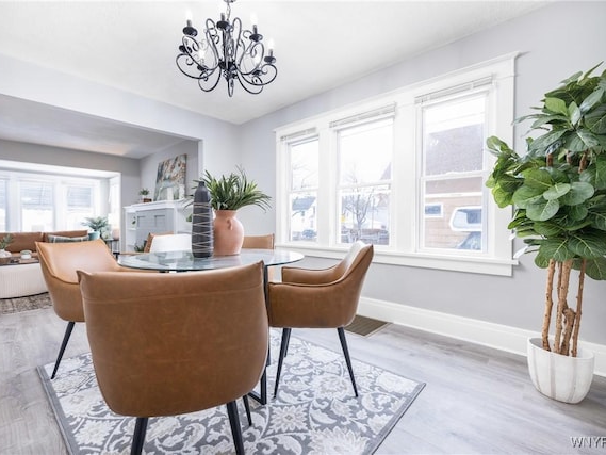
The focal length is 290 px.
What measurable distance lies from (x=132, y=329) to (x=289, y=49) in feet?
8.72

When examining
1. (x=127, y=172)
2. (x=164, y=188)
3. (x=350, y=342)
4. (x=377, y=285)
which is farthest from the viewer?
(x=127, y=172)

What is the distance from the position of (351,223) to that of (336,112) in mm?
1271

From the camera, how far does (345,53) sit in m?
2.74

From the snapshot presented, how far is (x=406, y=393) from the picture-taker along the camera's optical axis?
1.72m

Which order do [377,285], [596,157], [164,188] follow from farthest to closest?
[164,188] → [377,285] → [596,157]

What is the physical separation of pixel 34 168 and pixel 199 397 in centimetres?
838

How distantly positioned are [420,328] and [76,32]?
12.8ft

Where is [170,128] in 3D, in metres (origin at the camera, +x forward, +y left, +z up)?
(3.77, 1.72, 1.29)

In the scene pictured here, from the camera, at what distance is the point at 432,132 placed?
2.77 metres

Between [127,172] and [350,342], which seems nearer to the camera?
[350,342]

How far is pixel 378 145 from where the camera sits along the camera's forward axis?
3.18 metres

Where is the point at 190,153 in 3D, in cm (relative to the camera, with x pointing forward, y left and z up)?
(523, 204, 132)

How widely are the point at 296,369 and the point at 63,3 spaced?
3.05 metres

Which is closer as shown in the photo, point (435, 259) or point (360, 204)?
point (435, 259)

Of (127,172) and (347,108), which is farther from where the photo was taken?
(127,172)

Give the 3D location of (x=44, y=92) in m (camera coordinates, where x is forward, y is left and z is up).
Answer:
(2.83, 2.57, 1.34)

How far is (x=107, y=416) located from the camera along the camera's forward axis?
1.46 metres

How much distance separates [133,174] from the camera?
6.88 m

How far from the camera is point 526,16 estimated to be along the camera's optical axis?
2265mm

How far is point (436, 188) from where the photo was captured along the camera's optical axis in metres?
2.76

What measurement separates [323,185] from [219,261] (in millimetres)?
2118

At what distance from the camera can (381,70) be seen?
3.01 m
